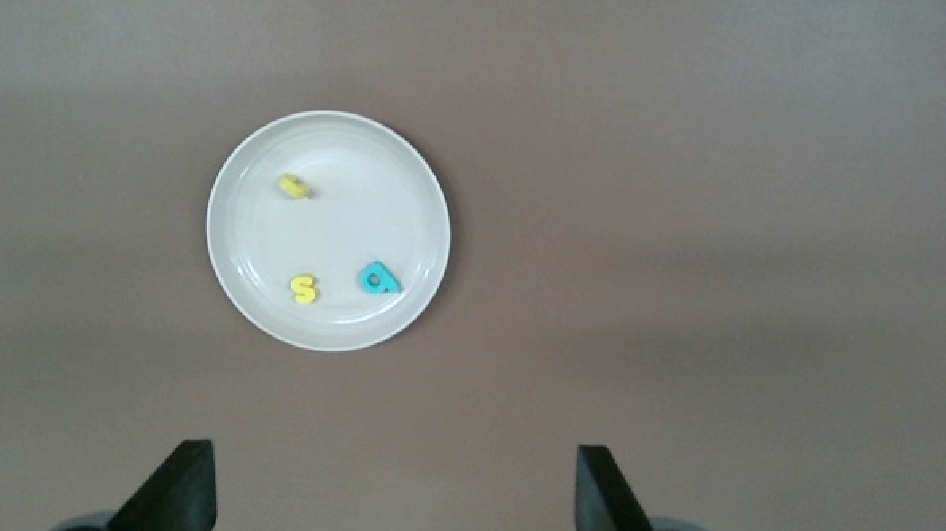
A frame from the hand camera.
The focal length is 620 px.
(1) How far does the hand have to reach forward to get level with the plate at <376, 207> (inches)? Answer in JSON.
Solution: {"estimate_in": 14.1}
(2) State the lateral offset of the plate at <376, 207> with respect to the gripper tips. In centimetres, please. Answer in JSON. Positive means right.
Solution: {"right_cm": -4.0}
